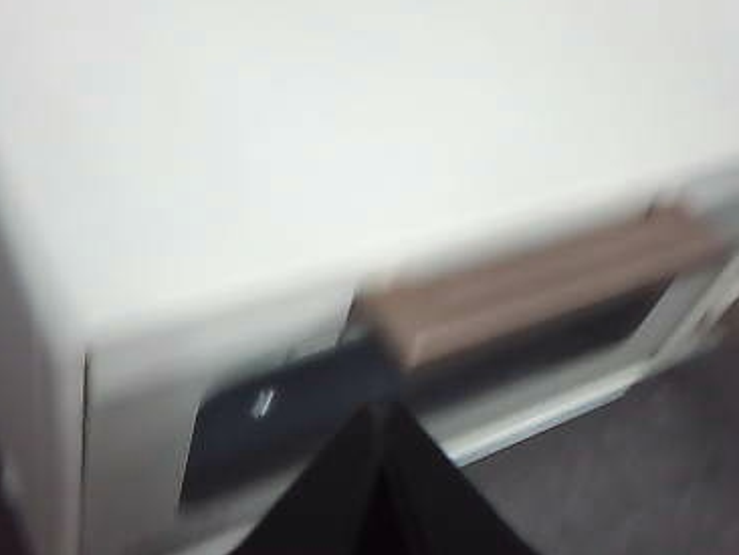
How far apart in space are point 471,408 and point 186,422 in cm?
15.9

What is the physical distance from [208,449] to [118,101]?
113 millimetres

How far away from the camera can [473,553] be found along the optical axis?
83 mm

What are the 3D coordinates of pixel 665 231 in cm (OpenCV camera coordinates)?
(9.5, -1.5, 29.4)

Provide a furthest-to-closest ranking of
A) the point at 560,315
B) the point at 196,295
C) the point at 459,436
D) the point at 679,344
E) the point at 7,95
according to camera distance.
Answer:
1. the point at 679,344
2. the point at 459,436
3. the point at 560,315
4. the point at 7,95
5. the point at 196,295

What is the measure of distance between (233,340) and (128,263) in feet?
0.120

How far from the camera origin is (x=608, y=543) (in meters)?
0.445

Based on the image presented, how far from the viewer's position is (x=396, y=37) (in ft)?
1.001

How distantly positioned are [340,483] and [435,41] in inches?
9.23

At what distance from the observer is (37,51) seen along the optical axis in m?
0.260

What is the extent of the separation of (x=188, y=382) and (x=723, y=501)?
33.3cm

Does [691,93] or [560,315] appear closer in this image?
[560,315]

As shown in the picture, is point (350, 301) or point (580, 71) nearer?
point (350, 301)

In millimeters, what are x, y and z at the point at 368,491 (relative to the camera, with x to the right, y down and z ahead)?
(0, 24, 104)

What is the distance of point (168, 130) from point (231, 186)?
0.086 ft

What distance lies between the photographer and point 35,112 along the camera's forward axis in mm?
245

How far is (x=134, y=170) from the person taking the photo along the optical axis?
23.9 cm

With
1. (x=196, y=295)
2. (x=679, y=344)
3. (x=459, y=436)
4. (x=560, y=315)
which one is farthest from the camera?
(x=679, y=344)

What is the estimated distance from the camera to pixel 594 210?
281mm

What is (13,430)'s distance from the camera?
1.000 ft

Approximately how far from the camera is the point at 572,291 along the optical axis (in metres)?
0.267

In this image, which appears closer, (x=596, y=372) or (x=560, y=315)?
(x=560, y=315)

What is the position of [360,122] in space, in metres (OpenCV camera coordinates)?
(-0.003, -0.047, 0.273)
